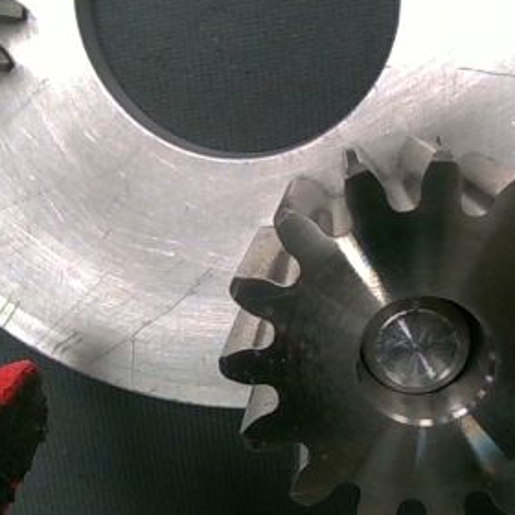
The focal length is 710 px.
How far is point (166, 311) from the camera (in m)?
0.123
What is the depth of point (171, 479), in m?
0.137
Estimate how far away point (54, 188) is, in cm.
11.9
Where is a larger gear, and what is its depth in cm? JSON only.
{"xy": [422, 350], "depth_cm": 9.4}
